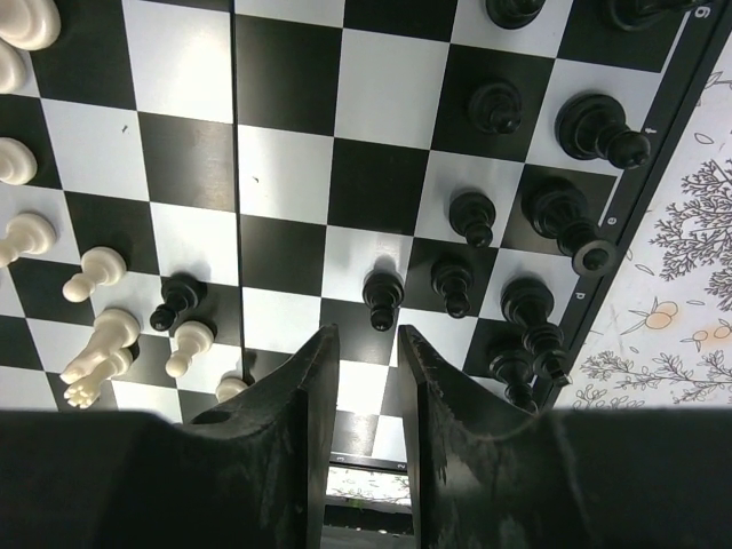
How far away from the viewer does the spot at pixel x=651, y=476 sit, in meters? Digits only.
0.031
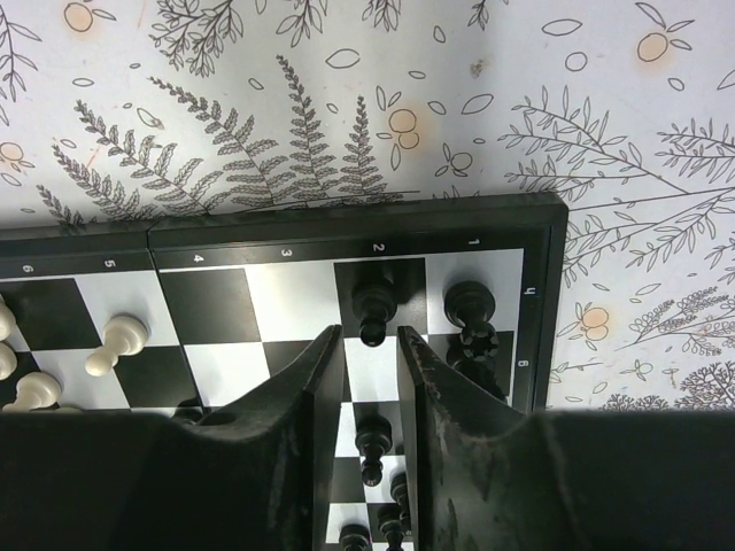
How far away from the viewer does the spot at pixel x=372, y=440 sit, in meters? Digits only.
0.185
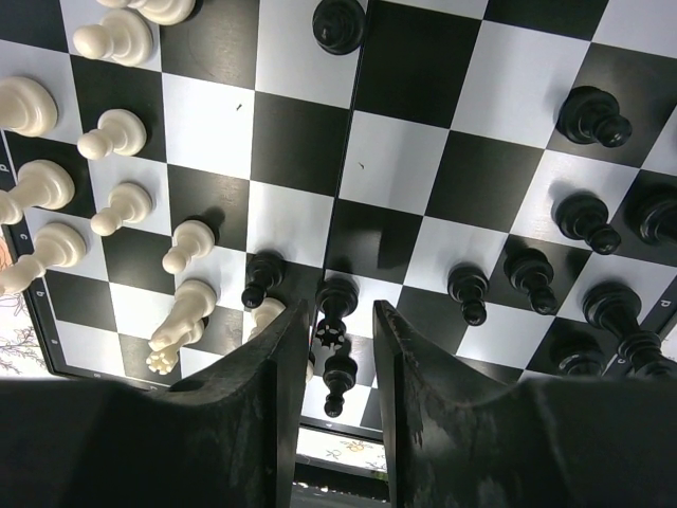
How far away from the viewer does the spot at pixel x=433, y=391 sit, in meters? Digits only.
0.071
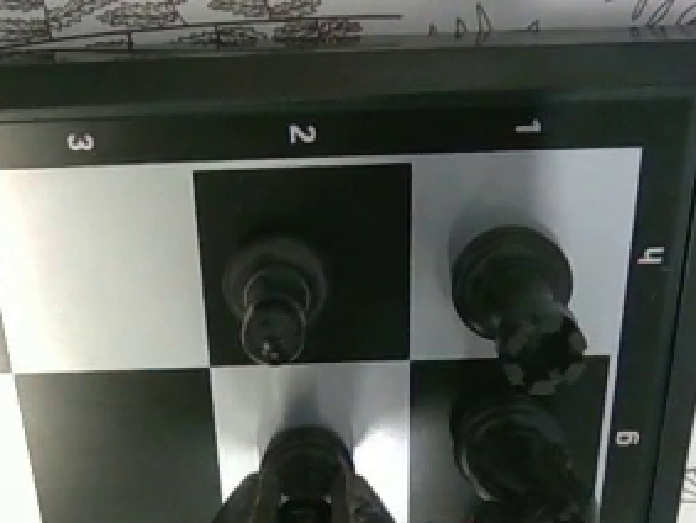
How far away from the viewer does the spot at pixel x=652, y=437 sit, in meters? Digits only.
0.159
